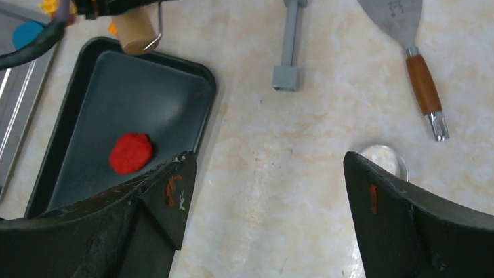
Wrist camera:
If a spotlight crossed the photo starting at the right edge, would it light the red dough before or after lighting the centre? after
Is 'go right' good advice for getting the gripper to the red dough, judging by the camera view? no
